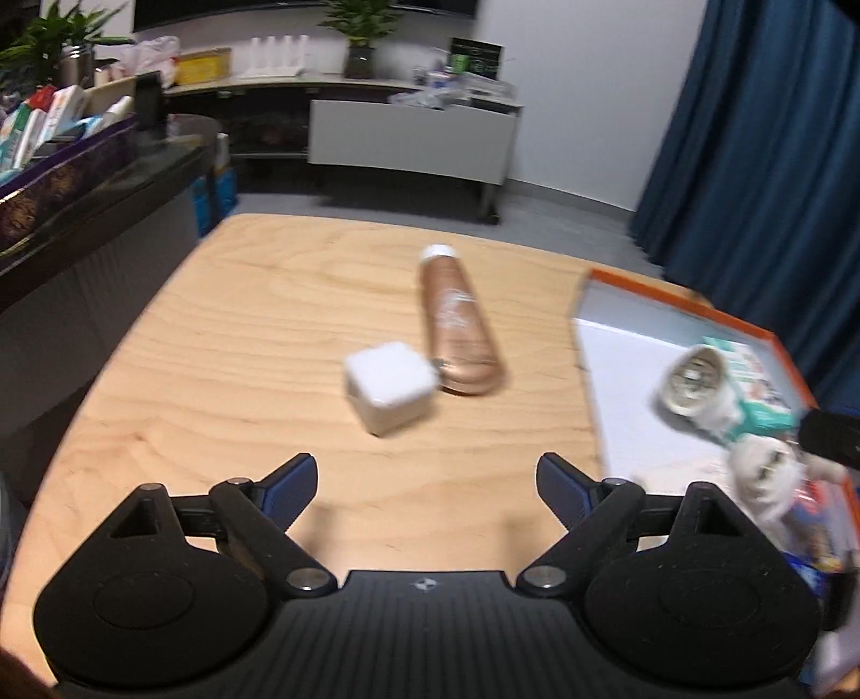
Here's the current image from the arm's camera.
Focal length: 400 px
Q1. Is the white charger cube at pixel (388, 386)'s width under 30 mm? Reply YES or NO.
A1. NO

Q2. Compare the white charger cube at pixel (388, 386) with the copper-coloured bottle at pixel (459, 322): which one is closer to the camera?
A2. Should be the white charger cube.

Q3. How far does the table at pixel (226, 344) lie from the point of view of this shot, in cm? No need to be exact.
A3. 24 cm.

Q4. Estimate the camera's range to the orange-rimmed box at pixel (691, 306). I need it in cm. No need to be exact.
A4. 29 cm, roughly.

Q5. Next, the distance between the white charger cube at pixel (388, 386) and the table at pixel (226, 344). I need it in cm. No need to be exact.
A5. About 12 cm apart.

